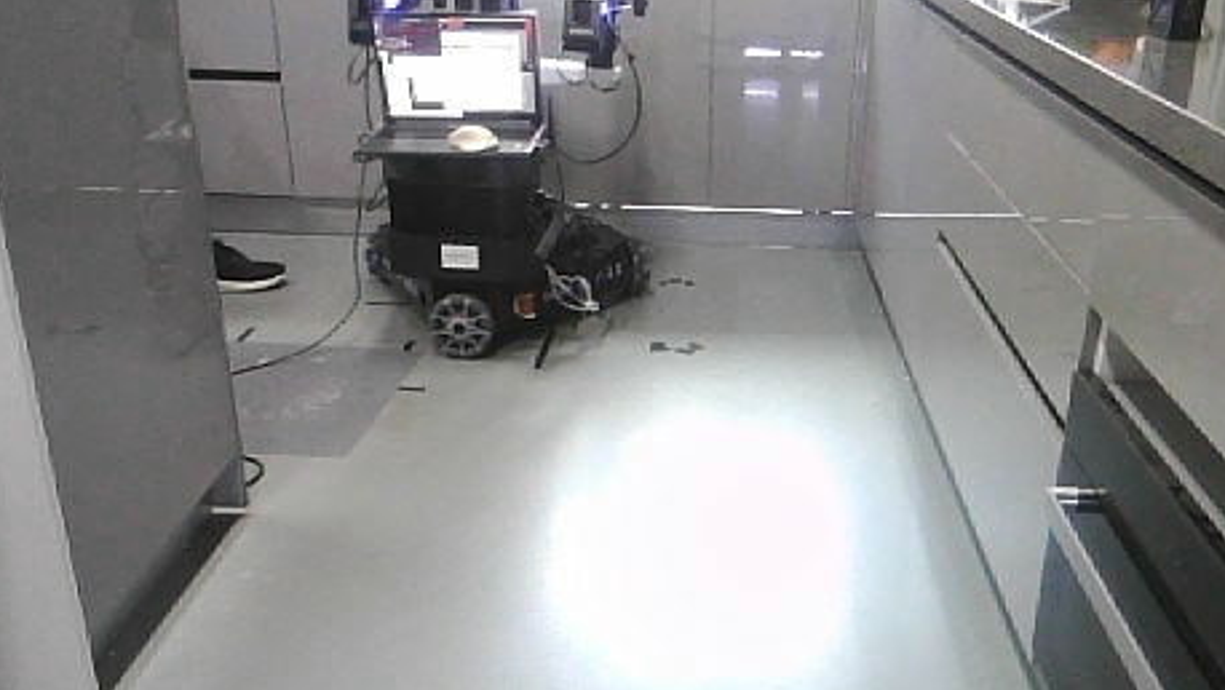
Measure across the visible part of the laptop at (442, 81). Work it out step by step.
Physical size: about 34.9 cm
Opposite edges: (381, 81), (538, 81)
Apparent size = 538 - 381 = 157 px
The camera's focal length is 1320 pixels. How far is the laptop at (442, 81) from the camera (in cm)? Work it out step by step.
Depth = focal length * physical size / apparent size = 1320 * 34.9 / 157 = 293.4 cm
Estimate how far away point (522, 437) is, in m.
2.572
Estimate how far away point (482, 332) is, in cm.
297.5
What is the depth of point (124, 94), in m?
1.728
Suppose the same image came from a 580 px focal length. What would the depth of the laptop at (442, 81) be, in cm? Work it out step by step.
Depth = focal length * physical size / apparent size = 580 * 34.9 / 157 = 128.9 cm
